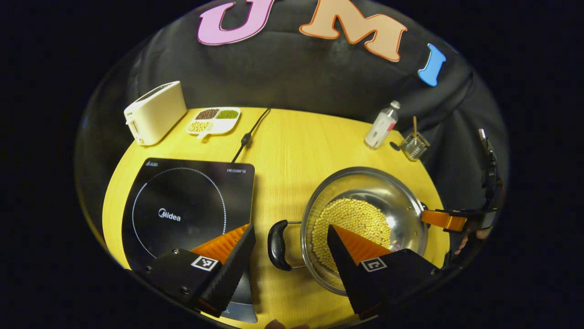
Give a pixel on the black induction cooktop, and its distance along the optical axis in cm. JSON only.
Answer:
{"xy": [187, 205], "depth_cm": 17.1}

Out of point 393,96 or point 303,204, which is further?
point 393,96

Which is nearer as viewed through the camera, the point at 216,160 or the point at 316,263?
the point at 316,263

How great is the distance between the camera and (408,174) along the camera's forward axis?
35.3 cm

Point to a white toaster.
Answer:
[155, 112]

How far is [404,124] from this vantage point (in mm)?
494

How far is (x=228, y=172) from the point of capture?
0.22m

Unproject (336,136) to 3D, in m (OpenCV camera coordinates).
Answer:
(0.130, -0.105, 0.411)

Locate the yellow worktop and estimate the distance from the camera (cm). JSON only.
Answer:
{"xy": [287, 150], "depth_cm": 34.5}

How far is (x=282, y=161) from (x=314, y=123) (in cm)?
21.3

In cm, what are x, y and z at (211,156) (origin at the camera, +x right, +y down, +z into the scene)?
(-18.7, -3.1, 30.2)

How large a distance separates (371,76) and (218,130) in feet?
1.70

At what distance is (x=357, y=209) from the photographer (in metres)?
0.25

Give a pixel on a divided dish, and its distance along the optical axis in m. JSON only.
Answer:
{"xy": [215, 121], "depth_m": 0.370}

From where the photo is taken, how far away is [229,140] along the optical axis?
0.34 m

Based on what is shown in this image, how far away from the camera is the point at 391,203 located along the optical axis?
238mm

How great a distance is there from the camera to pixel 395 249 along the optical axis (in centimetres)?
19.2

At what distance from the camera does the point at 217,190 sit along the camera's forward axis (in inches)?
7.87

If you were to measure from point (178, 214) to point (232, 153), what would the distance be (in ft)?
0.65

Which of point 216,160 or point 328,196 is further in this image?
point 216,160

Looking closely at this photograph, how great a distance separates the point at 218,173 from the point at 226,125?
0.711ft
